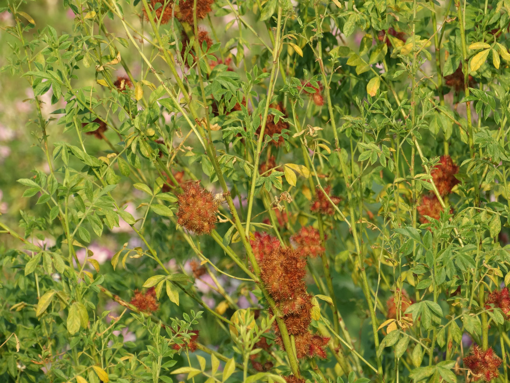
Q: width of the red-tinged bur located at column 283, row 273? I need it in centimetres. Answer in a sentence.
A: The width of the red-tinged bur located at column 283, row 273 is 3.3 centimetres.
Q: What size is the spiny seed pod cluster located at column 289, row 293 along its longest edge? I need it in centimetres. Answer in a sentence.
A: The longest side of the spiny seed pod cluster located at column 289, row 293 is approximately 8.4 centimetres.
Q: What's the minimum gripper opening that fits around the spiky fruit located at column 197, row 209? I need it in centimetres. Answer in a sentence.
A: From the image, the width of the spiky fruit located at column 197, row 209 is estimated at 2.9 centimetres.
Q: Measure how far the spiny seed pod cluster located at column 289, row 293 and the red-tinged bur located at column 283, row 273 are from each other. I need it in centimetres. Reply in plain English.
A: Straight-line distance, the spiny seed pod cluster located at column 289, row 293 to the red-tinged bur located at column 283, row 273: 1.4 centimetres.
